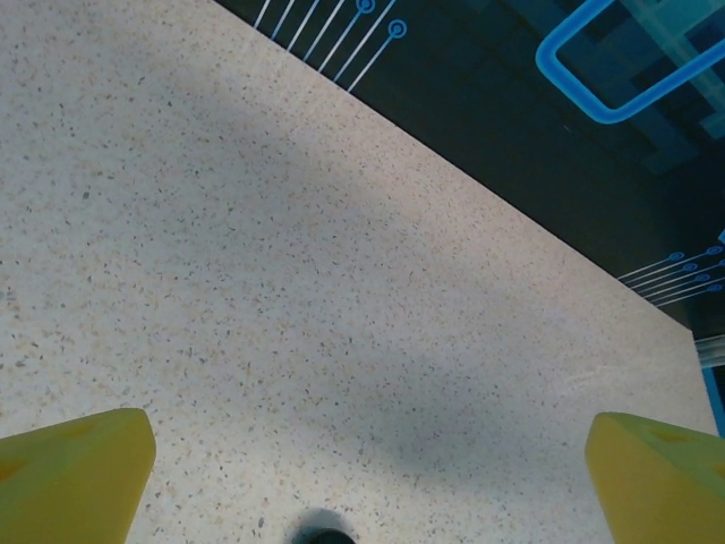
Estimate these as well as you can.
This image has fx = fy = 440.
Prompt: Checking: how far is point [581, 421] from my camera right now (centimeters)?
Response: 49.1

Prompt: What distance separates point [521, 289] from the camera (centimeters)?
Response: 51.9

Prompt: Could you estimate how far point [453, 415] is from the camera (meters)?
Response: 0.387

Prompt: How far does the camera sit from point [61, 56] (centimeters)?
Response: 30.7

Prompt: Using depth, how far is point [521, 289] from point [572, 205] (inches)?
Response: 5.6

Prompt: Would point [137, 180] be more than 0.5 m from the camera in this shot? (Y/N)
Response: N.

